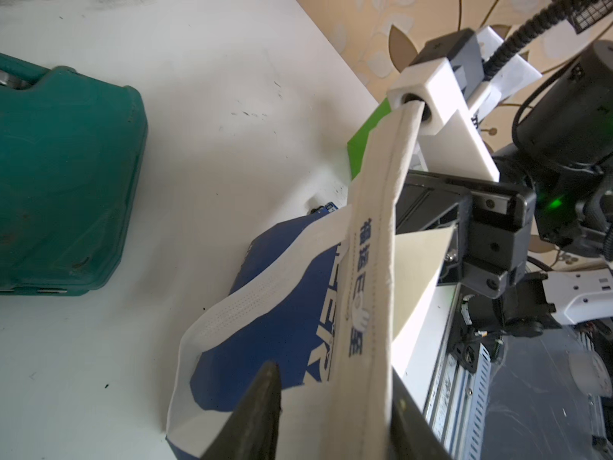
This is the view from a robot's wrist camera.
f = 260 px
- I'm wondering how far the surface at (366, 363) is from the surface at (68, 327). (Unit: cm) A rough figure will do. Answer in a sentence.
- They're about 28 cm apart.
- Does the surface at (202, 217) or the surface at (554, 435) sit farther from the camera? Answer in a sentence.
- That would be the surface at (554, 435).
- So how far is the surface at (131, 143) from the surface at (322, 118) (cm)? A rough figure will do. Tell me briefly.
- Looks like 32 cm.
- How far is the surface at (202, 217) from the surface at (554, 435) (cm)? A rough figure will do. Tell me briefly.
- Straight line: 78 cm.
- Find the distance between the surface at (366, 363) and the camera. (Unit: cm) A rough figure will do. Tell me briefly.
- 8 cm, roughly.
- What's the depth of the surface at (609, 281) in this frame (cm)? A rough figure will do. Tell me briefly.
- 32 cm, roughly.
